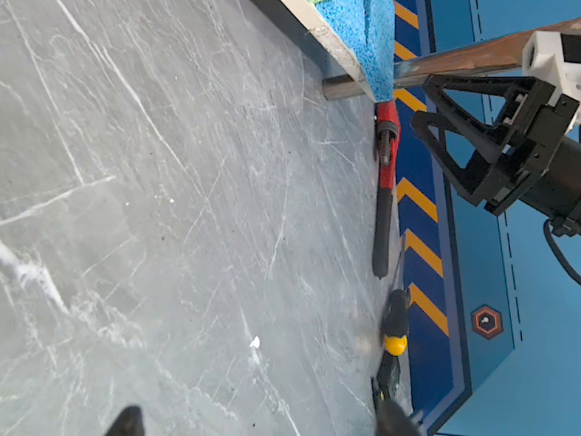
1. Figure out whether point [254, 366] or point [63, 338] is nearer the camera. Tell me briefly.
Point [63, 338] is closest.
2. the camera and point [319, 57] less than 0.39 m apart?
No
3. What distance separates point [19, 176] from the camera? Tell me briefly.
0.190 m or so.
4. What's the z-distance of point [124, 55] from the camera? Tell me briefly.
0.243 m from the camera.
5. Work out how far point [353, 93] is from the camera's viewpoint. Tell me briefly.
It's 0.525 m away.
